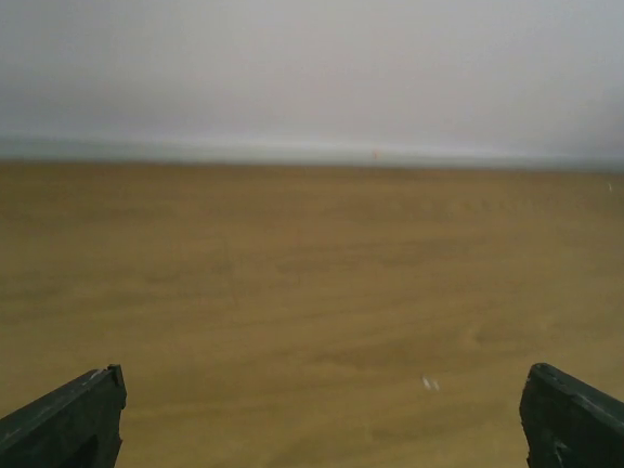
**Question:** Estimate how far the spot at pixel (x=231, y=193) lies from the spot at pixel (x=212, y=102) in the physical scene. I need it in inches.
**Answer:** The straight-line distance between the spot at pixel (x=212, y=102) and the spot at pixel (x=231, y=193) is 3.6 in.

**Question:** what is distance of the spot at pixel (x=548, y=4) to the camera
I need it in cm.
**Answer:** Along the camera's viewing axis, the spot at pixel (x=548, y=4) is 40.9 cm out.

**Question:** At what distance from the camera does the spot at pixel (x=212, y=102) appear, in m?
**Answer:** The range from the camera to the spot at pixel (x=212, y=102) is 0.423 m.

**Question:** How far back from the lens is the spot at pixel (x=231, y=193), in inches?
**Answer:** The camera is separated from the spot at pixel (x=231, y=193) by 17.3 in.

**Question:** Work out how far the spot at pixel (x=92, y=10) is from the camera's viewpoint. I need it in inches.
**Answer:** The estimated depth of the spot at pixel (x=92, y=10) from the camera is 12.4 in.

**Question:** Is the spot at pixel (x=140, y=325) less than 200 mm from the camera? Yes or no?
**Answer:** No

